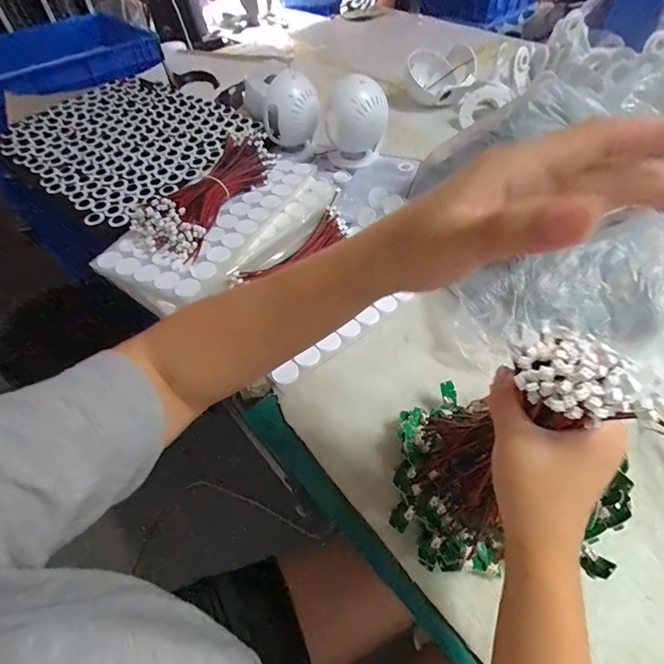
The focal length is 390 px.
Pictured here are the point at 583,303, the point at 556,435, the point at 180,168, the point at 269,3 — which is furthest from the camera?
the point at 269,3

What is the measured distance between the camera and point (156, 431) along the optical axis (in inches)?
10.06

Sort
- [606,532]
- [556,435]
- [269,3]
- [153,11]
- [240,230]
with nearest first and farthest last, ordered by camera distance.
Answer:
[556,435]
[606,532]
[240,230]
[153,11]
[269,3]

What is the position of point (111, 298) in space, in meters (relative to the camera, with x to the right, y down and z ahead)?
(-0.293, -0.045, 0.515)

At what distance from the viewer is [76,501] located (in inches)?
8.83

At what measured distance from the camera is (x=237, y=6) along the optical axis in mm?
1385

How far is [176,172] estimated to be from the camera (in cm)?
64.0

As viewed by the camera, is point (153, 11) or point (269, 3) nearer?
point (153, 11)

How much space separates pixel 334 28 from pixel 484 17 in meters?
1.093

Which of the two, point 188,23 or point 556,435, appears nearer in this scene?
point 556,435

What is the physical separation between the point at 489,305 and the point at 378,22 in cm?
108.5

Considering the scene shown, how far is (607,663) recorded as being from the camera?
0.878 ft

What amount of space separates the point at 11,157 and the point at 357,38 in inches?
36.97

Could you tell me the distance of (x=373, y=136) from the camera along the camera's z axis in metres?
0.671

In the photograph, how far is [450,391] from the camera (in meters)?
0.389

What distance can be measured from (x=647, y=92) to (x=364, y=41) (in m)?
0.800

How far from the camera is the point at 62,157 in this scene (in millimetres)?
672

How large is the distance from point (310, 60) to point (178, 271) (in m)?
0.905

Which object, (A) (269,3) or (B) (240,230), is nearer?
(B) (240,230)

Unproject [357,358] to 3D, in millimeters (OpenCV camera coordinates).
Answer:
(28, 30, 440)

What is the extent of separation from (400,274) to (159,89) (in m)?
0.866

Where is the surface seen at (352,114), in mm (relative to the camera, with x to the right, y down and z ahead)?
(31, -332, 592)

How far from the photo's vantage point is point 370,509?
0.351m
